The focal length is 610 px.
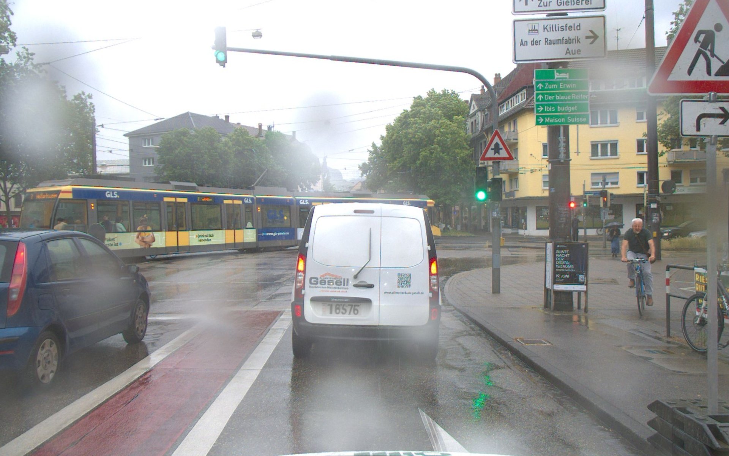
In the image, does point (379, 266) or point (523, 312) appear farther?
point (523, 312)

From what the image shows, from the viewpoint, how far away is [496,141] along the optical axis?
1479 cm

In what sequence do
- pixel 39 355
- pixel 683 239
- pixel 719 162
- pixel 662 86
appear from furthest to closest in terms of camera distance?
pixel 719 162 → pixel 683 239 → pixel 39 355 → pixel 662 86

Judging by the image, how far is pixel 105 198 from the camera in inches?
954

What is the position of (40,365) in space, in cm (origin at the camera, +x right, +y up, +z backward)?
(-298, -121, -553)

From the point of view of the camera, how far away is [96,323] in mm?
6600

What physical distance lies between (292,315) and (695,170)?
2202 inches

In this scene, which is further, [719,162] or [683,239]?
[719,162]

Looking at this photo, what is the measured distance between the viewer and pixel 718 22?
3.78 metres

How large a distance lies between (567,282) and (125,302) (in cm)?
789

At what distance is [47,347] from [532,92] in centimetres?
926

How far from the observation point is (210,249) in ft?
98.0

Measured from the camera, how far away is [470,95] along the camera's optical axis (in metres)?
12.0

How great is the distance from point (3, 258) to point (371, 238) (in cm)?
357

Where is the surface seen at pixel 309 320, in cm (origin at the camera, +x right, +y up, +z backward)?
(-67, -101, -681)

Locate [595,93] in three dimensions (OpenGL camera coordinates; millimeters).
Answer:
(4201, 2324, -11458)

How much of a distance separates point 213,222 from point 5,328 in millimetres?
25319

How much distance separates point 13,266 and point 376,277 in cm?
351

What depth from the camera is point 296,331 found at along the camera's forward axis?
267 inches

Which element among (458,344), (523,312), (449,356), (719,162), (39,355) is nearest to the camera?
(39,355)

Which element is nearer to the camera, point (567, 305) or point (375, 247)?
point (375, 247)

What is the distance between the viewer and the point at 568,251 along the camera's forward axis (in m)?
11.6

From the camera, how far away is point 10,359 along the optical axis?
5305 millimetres
